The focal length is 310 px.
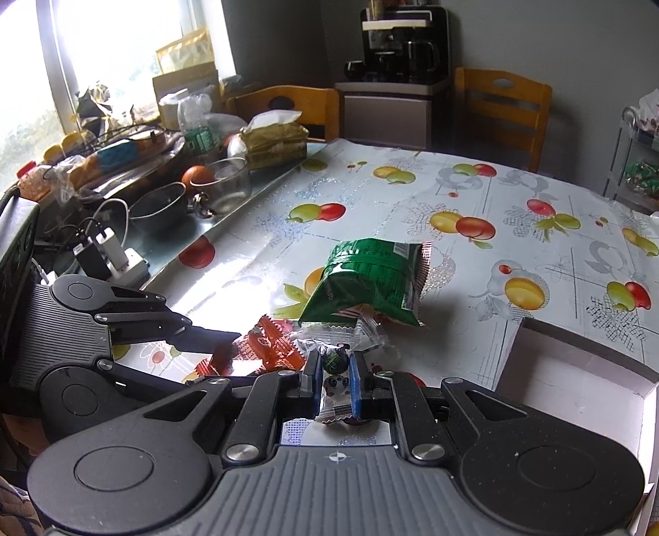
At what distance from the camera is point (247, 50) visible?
1.012 m

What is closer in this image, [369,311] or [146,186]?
[369,311]

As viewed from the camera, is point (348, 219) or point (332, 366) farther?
point (348, 219)

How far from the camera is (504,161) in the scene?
3.887ft

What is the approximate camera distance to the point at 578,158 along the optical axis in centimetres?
103.7

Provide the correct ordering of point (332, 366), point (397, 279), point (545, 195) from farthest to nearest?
point (545, 195)
point (397, 279)
point (332, 366)

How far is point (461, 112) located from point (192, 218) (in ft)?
3.934

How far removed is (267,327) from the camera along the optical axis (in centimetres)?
22.9

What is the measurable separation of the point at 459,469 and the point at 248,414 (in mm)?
48

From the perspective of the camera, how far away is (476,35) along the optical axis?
3.219 feet

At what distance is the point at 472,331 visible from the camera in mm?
303

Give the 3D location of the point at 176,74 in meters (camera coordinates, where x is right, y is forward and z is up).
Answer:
(-0.446, 0.711, 0.566)

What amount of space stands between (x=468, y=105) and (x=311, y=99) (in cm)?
80.5

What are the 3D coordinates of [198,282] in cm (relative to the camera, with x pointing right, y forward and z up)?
(-18.2, 41.3, -1.9)

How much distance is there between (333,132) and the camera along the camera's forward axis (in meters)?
0.755

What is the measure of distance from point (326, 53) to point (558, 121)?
46.88 inches

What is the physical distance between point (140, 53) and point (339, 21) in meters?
0.976

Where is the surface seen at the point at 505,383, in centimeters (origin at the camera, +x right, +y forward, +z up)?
(16.4, 24.6, -10.6)

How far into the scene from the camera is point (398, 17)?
101.9 centimetres

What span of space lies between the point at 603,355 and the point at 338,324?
283 mm

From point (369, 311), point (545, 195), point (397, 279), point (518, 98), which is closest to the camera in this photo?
point (397, 279)

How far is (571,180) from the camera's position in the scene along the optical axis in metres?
1.113

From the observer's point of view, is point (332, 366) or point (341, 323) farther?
point (341, 323)
